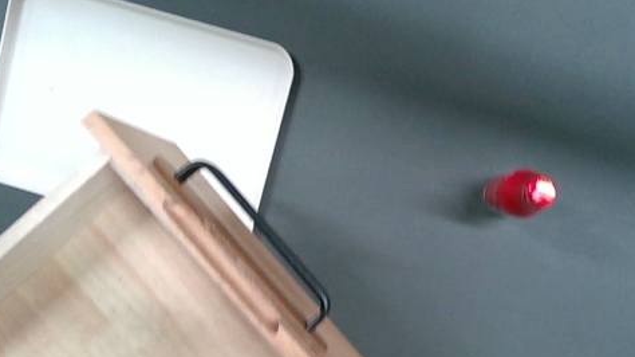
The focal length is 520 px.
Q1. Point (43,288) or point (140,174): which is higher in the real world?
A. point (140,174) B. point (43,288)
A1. A

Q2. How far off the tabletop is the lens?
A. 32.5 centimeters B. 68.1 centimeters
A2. B

